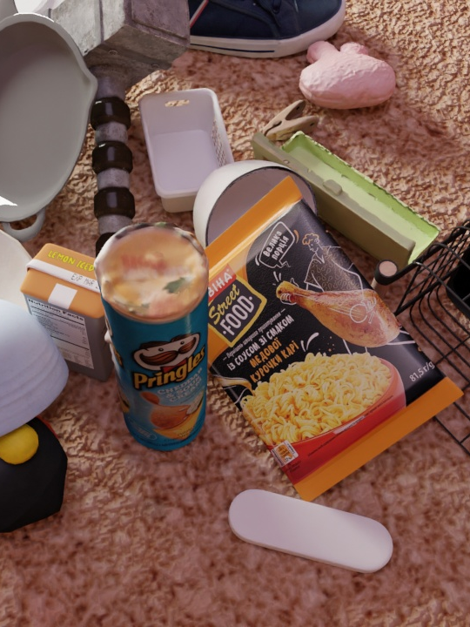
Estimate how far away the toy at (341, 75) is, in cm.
88.0
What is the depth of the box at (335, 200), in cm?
78.7
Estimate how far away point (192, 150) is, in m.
0.78
